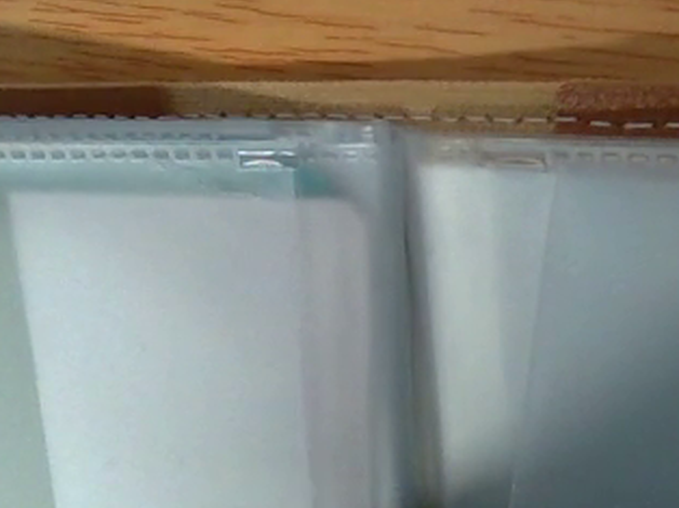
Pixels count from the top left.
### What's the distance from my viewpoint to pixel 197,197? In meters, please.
about 0.085 metres

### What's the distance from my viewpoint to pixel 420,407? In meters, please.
about 0.082 metres

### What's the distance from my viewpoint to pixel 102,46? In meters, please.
about 0.101 metres

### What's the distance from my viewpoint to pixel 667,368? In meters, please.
about 0.070 metres

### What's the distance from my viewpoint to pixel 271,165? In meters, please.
about 0.082 metres

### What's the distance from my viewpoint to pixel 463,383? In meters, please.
about 0.079 metres

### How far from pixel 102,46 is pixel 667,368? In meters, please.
about 0.071 metres

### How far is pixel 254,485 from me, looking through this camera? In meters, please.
about 0.090 metres

